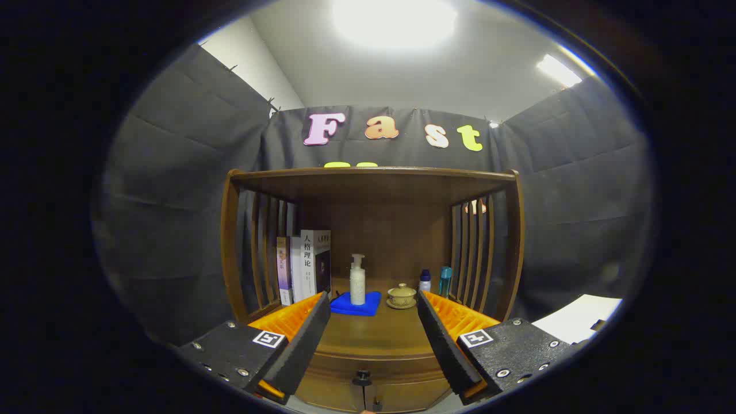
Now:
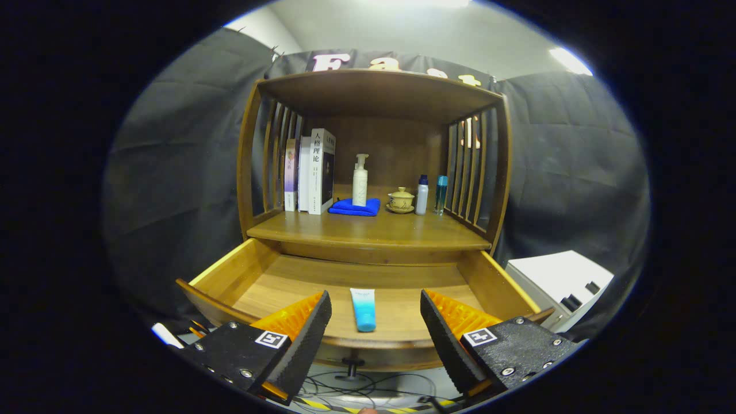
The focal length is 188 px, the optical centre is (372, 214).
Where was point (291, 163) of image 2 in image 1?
[283, 263]
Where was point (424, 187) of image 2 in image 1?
[426, 284]
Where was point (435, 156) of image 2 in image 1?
[438, 241]
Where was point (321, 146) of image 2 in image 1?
[311, 250]
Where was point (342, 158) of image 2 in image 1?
[340, 249]
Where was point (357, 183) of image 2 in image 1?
[355, 284]
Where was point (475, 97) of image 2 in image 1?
[481, 183]
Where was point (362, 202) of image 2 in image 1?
[361, 300]
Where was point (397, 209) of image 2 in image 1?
[397, 305]
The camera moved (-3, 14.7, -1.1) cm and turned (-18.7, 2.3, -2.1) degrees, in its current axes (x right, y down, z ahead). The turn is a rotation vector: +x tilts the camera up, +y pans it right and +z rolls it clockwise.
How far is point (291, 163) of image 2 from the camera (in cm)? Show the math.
In image 1: (283, 263)
Lens distortion: too large to triangulate
Depth by eye ≈ 46.1 cm
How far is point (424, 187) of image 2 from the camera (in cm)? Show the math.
In image 1: (426, 284)
Lens distortion: too large to triangulate
Depth by eye ≈ 51.6 cm
